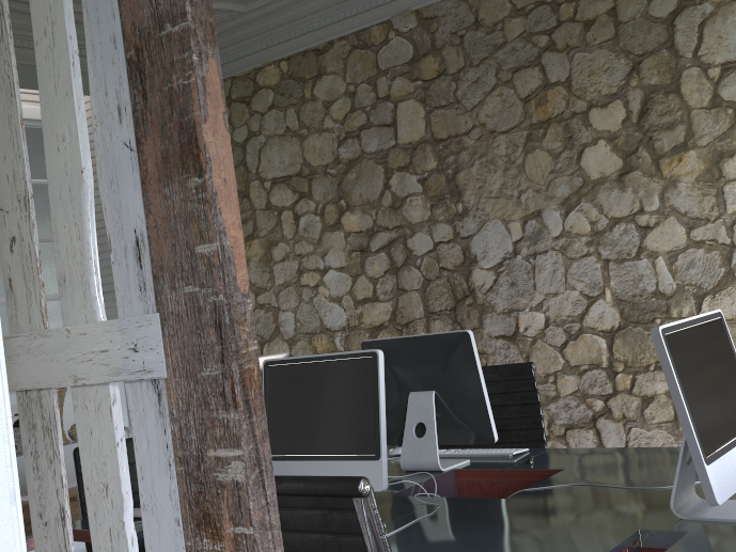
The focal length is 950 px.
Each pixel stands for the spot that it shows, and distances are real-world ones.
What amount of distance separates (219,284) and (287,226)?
3720 millimetres

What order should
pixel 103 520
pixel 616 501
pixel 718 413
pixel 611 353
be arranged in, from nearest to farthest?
pixel 103 520 < pixel 718 413 < pixel 616 501 < pixel 611 353

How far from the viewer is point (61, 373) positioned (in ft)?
6.21

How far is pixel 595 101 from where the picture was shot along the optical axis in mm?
4209

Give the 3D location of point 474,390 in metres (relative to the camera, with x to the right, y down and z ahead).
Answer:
(0.38, 0.40, 3.37)

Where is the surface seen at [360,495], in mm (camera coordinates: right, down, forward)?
(-15, 431, 1866)

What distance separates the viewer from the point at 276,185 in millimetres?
5356

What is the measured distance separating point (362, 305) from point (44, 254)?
5.76 feet

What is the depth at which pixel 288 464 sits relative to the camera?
9.90ft

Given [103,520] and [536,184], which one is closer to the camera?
[103,520]

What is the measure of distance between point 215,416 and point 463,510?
1299 millimetres

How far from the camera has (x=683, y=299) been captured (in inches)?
159

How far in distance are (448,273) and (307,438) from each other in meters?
1.91

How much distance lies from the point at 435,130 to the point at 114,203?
3102 millimetres

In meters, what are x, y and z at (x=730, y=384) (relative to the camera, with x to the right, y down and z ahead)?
(0.92, 0.28, 2.46)

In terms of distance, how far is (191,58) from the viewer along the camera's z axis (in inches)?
63.8

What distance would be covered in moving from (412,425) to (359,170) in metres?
1.91

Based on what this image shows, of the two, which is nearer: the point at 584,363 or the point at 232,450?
the point at 232,450

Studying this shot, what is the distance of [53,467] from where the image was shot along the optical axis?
1941mm

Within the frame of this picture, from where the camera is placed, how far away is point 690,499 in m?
2.47

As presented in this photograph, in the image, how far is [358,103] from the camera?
4978 millimetres

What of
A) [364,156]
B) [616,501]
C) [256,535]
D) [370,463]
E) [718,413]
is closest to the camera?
[256,535]

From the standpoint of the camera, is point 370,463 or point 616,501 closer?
point 616,501
